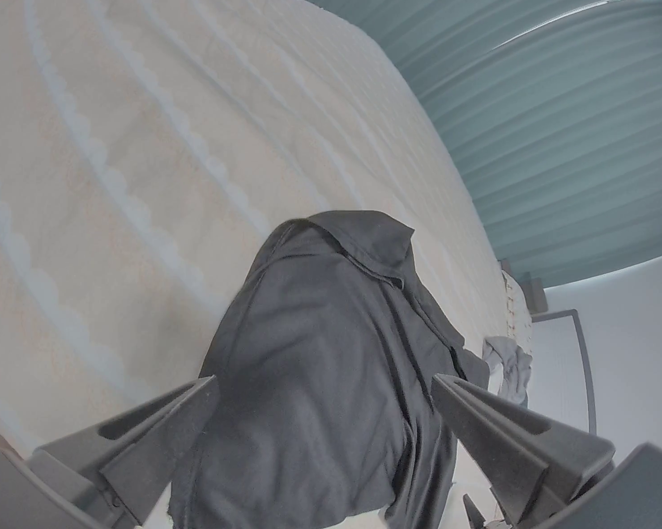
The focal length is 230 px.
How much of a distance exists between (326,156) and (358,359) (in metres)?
0.234

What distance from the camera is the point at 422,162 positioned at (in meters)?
0.578

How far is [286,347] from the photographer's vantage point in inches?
6.78

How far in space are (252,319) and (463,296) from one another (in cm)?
52.5

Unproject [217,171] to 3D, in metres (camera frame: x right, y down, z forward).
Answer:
(-0.090, -0.075, 0.166)

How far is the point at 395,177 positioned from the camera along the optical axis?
1.315 ft

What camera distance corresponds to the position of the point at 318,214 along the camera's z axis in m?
0.225

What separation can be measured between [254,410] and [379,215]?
0.811ft

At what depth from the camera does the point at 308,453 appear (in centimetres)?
15.6

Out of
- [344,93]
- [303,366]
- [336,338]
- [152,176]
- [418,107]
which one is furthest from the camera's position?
[418,107]

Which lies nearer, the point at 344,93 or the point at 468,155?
the point at 344,93

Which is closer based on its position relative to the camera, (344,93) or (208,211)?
(208,211)

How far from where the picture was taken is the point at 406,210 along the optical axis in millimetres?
387

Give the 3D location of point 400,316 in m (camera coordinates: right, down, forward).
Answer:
(0.089, 0.066, 0.286)

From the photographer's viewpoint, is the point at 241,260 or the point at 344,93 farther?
the point at 344,93

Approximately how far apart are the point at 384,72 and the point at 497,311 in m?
1.045

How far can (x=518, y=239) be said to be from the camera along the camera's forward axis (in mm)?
1369

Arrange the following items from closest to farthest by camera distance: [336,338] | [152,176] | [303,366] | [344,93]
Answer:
[152,176], [303,366], [336,338], [344,93]

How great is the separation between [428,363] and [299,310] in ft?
0.801

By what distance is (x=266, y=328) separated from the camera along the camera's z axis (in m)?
0.165

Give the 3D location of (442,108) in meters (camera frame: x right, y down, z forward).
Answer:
(0.665, -0.922, 1.142)

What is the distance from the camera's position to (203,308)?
13.8 cm

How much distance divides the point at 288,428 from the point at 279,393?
0.030 metres
